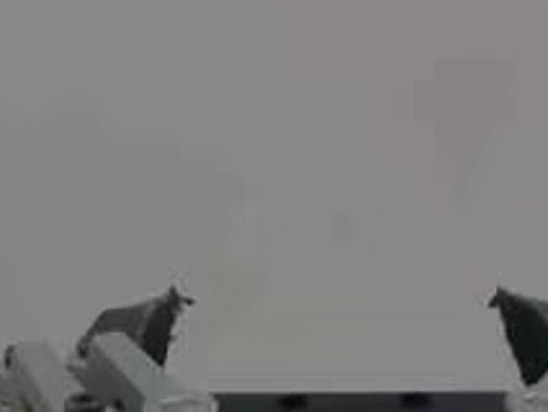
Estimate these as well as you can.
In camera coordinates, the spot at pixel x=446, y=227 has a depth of 24.8 inches.
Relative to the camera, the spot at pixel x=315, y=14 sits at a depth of 23.9 inches.
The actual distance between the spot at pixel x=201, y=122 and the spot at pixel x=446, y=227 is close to 7.7 inches.
